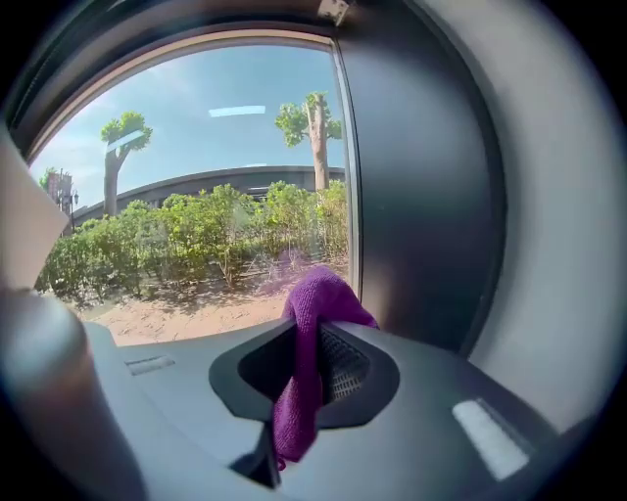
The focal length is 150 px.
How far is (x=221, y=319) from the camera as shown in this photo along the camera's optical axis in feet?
2.201

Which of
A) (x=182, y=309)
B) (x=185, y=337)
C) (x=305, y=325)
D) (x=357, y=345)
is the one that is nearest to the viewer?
(x=357, y=345)

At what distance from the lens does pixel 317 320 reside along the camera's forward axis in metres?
0.095

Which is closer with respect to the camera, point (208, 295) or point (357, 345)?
point (357, 345)

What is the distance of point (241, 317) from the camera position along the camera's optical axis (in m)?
0.692

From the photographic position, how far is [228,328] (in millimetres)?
603

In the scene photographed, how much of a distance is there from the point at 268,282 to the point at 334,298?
1130 millimetres

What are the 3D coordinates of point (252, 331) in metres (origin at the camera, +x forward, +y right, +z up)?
(0.076, -0.035, -0.051)

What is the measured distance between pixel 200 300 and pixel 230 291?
230mm

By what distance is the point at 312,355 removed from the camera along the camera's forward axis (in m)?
0.089

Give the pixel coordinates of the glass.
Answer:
[217, 197]

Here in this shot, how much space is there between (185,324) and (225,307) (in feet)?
0.826

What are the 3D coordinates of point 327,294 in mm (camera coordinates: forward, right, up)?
(99, 11, -34)

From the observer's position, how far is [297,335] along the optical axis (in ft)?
0.295

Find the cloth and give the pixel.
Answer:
(314, 304)

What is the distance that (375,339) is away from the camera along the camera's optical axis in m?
0.069

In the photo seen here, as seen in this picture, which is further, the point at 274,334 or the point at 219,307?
the point at 219,307

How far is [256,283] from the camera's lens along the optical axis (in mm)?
1110

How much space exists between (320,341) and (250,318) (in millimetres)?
746
